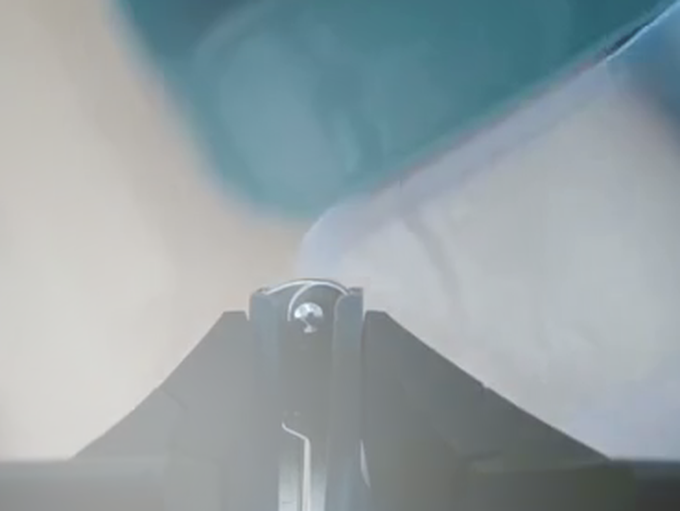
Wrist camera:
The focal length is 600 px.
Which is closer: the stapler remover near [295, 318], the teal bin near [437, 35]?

the stapler remover

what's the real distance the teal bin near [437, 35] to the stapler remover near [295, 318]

25.0 centimetres

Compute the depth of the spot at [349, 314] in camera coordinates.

9.6 centimetres

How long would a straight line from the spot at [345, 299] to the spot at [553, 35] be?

26.2 centimetres

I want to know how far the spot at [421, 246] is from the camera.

29.9 centimetres

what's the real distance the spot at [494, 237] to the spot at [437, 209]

2.9 centimetres

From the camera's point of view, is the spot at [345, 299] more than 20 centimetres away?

no

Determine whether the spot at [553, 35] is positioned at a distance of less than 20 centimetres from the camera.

no

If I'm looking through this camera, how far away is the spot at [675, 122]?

29.7 centimetres

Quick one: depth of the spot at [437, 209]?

30.1 centimetres

